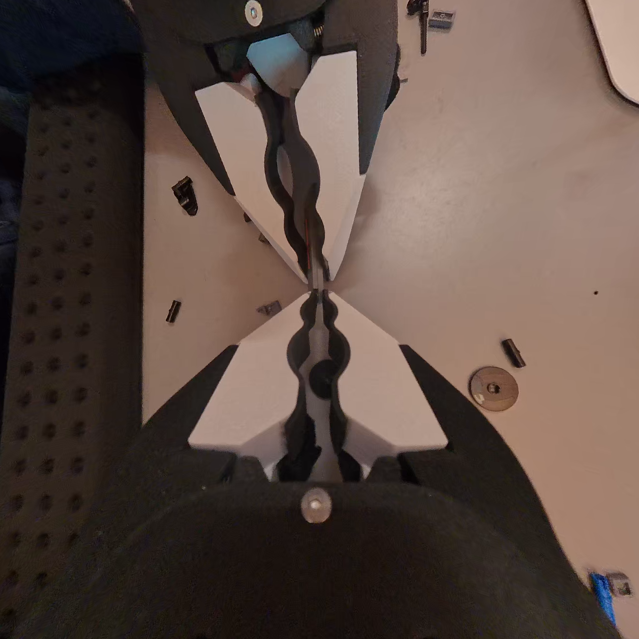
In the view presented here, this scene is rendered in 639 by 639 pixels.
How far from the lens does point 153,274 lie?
0.669ft

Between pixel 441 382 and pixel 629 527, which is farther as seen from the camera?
pixel 629 527

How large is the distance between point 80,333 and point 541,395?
288 millimetres

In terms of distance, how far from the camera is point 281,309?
18.1cm

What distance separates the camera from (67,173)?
20.7cm

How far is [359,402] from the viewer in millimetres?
74

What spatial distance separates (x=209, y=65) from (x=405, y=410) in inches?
5.54

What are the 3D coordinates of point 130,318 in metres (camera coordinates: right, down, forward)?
(-0.136, -0.001, 0.193)

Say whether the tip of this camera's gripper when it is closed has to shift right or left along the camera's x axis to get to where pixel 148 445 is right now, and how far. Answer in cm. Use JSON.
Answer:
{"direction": "left", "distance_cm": 4.1}

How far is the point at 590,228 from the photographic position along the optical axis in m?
0.153

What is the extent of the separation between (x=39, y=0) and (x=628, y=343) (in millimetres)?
403

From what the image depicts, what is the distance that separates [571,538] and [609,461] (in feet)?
0.141

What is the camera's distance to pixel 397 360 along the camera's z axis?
0.089 meters

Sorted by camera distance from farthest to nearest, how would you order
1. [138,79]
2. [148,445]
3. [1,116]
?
1. [1,116]
2. [138,79]
3. [148,445]

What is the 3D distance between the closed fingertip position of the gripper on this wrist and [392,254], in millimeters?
57

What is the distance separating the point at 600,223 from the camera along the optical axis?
152mm

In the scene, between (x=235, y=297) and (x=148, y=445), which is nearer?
(x=148, y=445)

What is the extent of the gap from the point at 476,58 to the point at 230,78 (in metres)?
0.176

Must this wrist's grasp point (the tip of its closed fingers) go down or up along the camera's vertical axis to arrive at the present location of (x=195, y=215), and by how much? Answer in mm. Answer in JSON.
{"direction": "up", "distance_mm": 65}

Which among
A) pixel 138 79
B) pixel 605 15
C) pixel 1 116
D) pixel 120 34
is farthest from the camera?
pixel 1 116

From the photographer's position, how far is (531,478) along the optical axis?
0.140m

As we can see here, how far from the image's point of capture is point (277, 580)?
0.041 meters

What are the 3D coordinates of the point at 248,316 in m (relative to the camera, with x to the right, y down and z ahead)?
(-0.049, -0.002, 0.185)

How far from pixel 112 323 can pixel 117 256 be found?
50 mm

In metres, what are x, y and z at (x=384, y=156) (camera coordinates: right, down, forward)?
(0.045, -0.112, 0.183)

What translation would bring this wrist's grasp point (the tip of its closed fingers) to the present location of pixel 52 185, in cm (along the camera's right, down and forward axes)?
(-20.7, -8.9, 5.5)

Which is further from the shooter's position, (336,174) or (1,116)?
(1,116)
